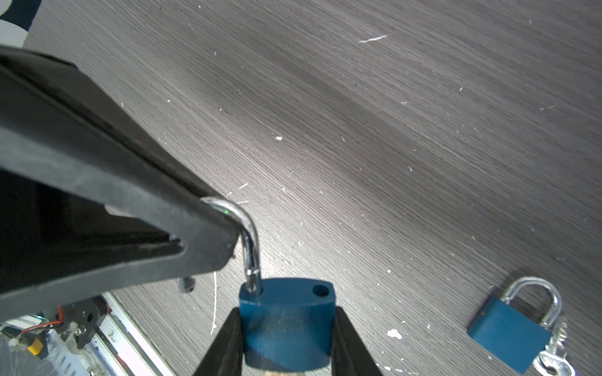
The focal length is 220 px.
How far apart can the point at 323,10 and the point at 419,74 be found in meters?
0.106

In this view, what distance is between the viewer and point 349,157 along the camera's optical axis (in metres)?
0.203

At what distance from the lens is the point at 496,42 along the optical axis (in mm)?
186

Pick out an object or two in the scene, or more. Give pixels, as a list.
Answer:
- open shackle (250,245)

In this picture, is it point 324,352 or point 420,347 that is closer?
point 324,352

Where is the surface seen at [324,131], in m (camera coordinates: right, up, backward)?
(0.021, 0.049, -0.208)

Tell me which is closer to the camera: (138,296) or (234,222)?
(234,222)

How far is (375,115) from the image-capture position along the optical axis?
200 mm

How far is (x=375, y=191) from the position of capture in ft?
0.648

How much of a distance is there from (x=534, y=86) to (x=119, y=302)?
45.0cm

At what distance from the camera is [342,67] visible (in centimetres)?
20.8

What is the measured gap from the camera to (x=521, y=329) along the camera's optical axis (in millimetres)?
165

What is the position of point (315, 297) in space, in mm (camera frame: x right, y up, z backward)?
(5, -40, -85)

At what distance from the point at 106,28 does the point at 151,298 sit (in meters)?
0.318

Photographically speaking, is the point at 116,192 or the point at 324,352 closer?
the point at 116,192

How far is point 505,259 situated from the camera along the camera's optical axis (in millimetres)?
179

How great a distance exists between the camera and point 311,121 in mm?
211

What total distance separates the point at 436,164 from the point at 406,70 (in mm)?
80
